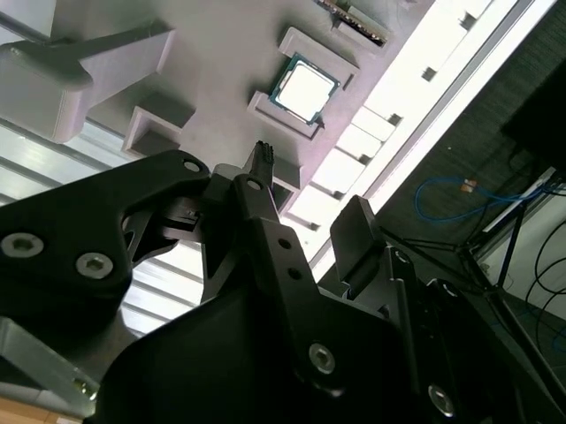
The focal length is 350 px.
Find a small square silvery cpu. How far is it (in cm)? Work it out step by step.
Location: (305, 87)
Edge pixels: (289, 112), (318, 67)
Span in the image = √((318 − 289)² + (112 − 67)²) = 54 px
True span ≈ 3.6 cm
Distance = focal length × true span ÷ span in the image = 350 × 3.6 ÷ 54 = 23.3 cm
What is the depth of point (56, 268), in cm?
6.3
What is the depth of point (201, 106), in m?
0.268
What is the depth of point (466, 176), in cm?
123.9
